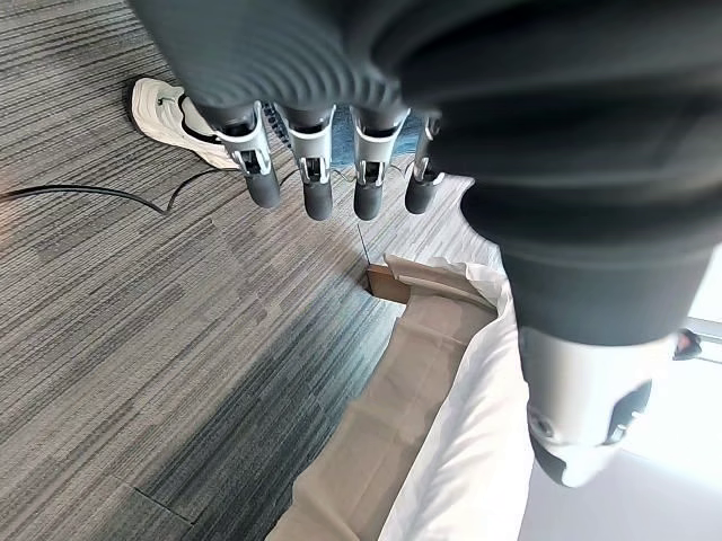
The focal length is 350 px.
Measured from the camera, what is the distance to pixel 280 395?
99.5cm

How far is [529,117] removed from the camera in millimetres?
56

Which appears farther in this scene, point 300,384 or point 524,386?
point 300,384

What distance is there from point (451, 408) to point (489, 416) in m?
0.078

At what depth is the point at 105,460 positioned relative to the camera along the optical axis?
0.645 metres

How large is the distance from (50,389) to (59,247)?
22.5cm

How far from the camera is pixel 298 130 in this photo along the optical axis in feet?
0.432

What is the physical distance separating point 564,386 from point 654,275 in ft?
0.123

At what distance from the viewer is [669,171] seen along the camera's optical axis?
50mm

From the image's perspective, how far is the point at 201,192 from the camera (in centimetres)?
70.1

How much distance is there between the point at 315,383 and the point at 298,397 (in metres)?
0.077

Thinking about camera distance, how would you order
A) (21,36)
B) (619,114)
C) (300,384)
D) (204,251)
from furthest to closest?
(300,384) → (204,251) → (21,36) → (619,114)

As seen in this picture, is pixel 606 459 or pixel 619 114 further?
pixel 606 459

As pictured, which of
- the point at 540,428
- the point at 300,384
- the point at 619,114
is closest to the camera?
the point at 619,114

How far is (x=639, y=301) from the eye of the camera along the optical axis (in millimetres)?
65

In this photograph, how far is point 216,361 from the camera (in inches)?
31.48

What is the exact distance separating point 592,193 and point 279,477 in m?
1.196

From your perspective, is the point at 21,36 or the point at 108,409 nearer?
the point at 21,36

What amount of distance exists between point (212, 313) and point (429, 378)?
1.677ft

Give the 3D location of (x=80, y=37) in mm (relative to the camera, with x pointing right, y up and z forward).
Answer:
(-412, 362, 507)

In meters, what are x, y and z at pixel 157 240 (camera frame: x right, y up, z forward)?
(-0.383, 0.089, 0.651)

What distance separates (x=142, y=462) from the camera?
0.702 metres

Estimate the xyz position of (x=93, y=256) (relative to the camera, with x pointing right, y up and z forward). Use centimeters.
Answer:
(-44.3, 5.3, 57.6)
